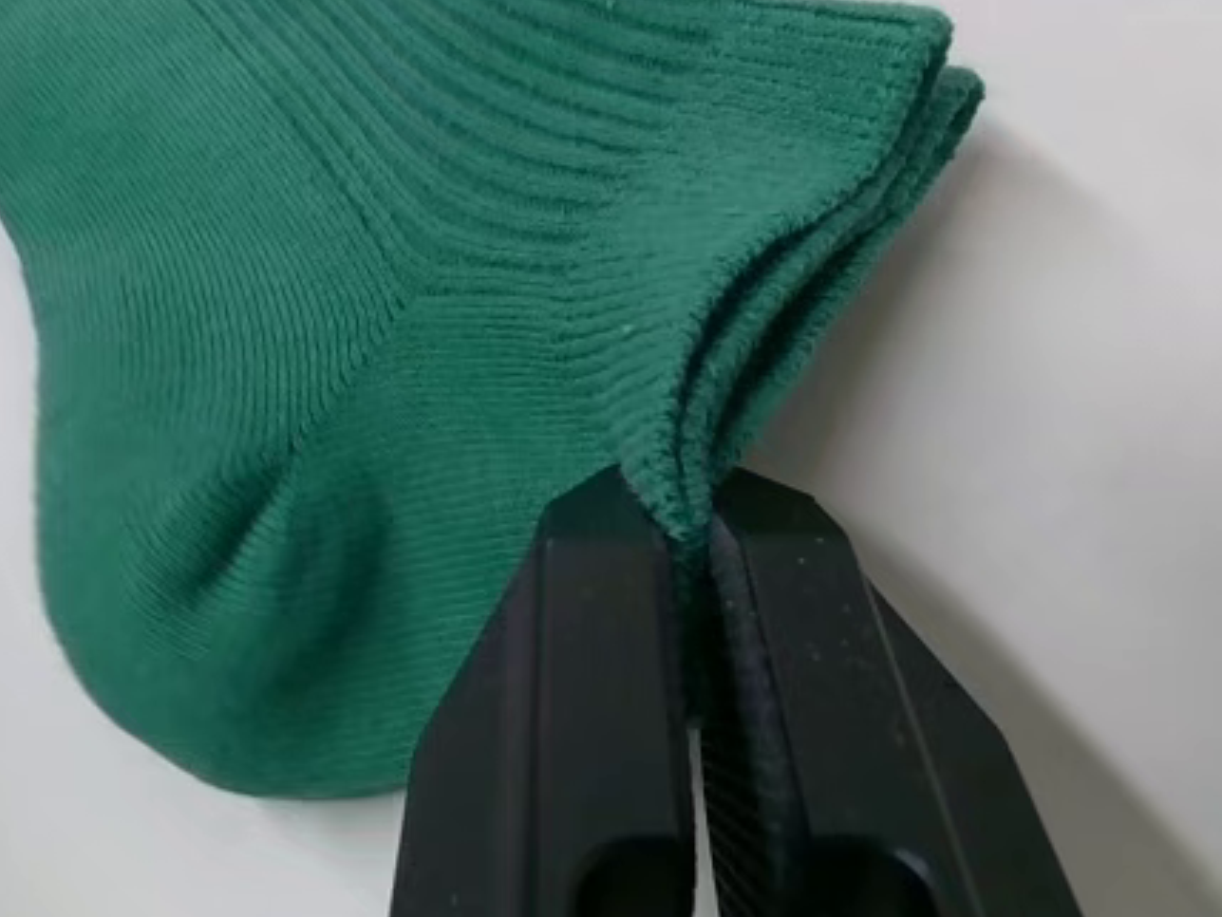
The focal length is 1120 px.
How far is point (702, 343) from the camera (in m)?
0.09
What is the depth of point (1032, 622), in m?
0.09
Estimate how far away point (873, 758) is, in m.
0.06
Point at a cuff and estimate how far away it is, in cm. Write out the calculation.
Position in the image: (804, 135)
Endpoints: (608, 433), (887, 10)
Span in pixels = √((887 − 608)² + (433 − 10)²) = 507 px
Real span ≈ 4.2 cm
Depth = focal length × real span / span in pixels = 1120 × 4.2 / 507 = 9.3 cm
